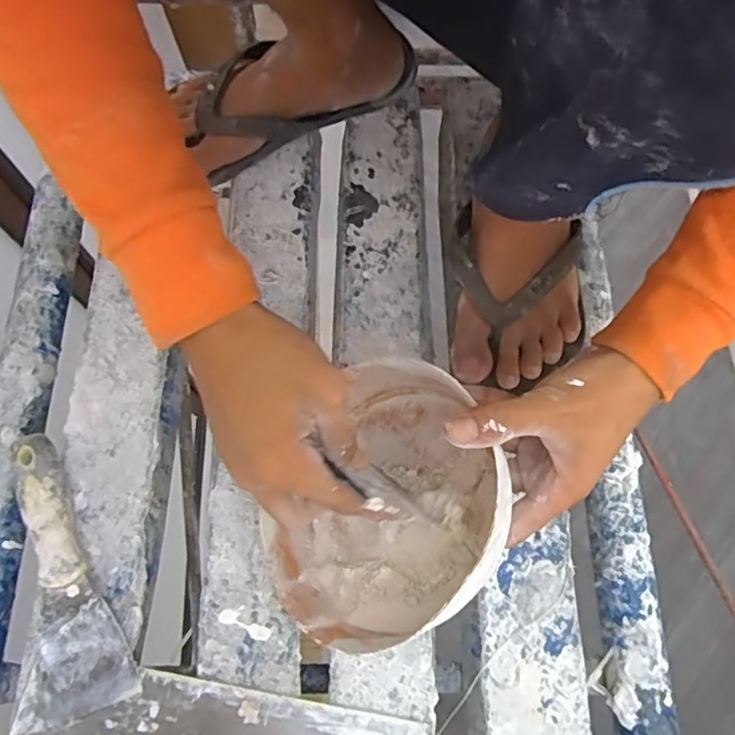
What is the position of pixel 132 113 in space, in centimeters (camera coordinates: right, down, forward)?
(-10.8, -11.7, 27.2)

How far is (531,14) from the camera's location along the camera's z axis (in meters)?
0.211

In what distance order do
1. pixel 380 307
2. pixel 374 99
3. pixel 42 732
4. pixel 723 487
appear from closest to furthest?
pixel 42 732
pixel 380 307
pixel 374 99
pixel 723 487

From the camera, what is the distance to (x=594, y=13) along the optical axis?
0.572ft

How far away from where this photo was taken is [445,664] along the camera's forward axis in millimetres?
422

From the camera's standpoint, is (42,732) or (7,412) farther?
(7,412)

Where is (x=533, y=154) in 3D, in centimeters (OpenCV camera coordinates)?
(6.5, -8.3, 23.0)

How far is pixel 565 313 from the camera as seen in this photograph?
464 mm

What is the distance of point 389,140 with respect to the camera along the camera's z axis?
0.557m

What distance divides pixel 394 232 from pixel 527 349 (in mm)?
160

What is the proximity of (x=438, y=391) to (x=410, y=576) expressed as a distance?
0.121 m

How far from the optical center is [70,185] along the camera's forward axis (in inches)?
11.54

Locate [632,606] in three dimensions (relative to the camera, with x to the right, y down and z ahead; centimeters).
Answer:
(18.6, 16.7, 40.5)

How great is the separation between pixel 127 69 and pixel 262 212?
0.821 ft

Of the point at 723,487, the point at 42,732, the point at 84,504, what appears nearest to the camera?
the point at 42,732

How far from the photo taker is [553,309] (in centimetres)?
46.4

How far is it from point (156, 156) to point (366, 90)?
0.311 metres

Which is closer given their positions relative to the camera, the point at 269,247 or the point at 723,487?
the point at 269,247

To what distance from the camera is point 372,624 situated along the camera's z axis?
0.359 meters

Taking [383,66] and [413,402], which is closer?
[413,402]

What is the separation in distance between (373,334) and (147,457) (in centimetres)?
20.0

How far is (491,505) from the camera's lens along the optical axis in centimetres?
35.4

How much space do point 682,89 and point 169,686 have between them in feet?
1.382
